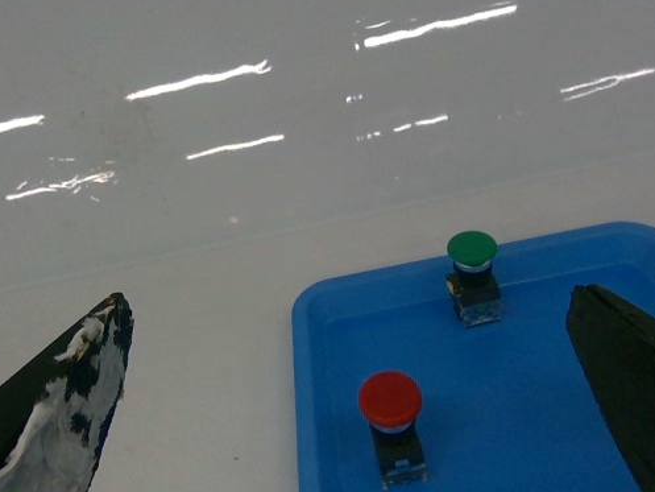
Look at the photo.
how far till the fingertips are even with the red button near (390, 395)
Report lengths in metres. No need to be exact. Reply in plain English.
For the fingertips to be even with the red button near (390, 395), the arm must advance 0.13 m.

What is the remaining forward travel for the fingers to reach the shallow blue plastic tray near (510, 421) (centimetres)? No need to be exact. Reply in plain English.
The approach depth from the fingertips to the shallow blue plastic tray near (510, 421) is about 15 cm.

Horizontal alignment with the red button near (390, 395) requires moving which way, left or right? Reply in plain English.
To bring the tool in line with the red button near (390, 395), nudge it right.

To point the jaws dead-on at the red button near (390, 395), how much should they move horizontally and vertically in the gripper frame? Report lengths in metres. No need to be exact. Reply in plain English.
To center the red button near (390, 395) on the tool axis, the gripper moves 0.04 m to the right and 0.20 m down.

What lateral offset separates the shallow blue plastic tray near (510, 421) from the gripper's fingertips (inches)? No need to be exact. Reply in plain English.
Lining my fingers up with the shallow blue plastic tray near (510, 421) takes a sideways move of 5 in to the right.

